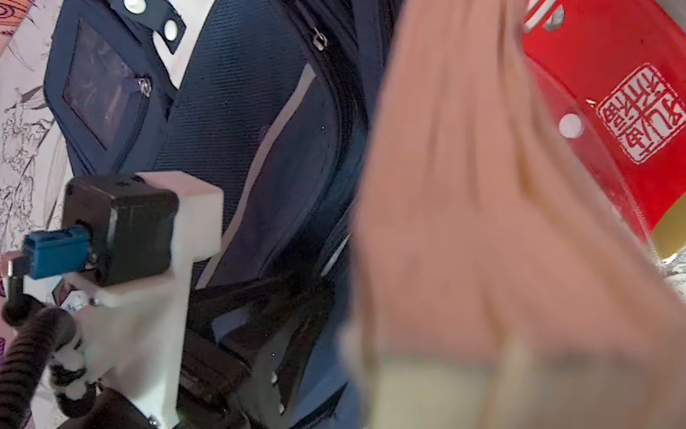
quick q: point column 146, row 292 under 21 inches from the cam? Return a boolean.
true

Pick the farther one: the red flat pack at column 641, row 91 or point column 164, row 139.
point column 164, row 139

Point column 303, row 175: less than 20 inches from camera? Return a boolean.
true

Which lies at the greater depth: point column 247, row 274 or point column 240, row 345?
point column 247, row 274

